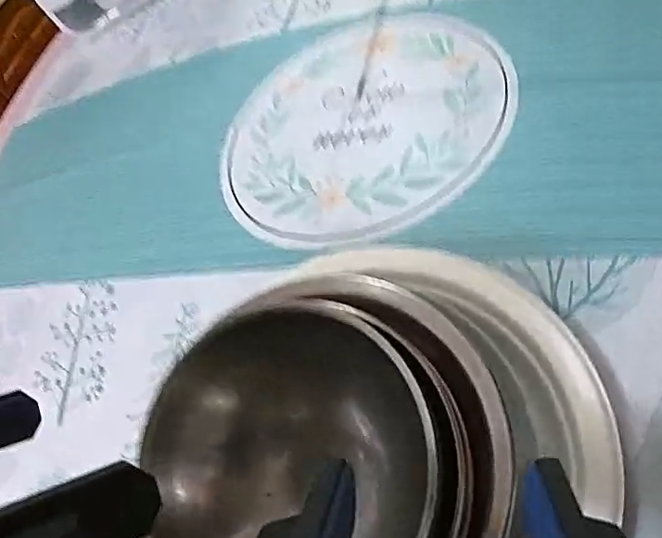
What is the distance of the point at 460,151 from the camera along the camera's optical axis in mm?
309

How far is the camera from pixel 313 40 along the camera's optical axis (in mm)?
425

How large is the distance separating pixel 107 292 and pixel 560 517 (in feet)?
1.17

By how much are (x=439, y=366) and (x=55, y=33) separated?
1.78 meters

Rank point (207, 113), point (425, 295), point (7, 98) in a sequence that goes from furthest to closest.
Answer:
point (7, 98), point (207, 113), point (425, 295)

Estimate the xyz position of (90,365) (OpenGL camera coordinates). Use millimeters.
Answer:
(-164, -60, -354)

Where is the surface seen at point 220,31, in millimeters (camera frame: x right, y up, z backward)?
(-112, 225, -500)

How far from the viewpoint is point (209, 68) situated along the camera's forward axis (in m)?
0.47

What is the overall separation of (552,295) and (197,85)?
0.35 metres

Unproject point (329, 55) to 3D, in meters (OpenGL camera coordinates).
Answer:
(-0.006, 0.160, -0.406)

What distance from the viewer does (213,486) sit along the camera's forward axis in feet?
0.59

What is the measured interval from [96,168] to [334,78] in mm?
229

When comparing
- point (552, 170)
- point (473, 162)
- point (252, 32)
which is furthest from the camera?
point (252, 32)

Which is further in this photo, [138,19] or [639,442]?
[138,19]

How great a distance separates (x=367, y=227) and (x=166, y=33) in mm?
389

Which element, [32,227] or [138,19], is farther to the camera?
[138,19]

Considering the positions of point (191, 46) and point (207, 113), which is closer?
point (207, 113)

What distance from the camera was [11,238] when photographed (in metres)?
0.49

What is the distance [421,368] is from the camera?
0.540 feet

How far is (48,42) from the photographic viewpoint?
1479 millimetres

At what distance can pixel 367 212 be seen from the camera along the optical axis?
314mm

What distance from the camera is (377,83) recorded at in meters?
0.37

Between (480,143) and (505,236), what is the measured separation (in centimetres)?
6.5
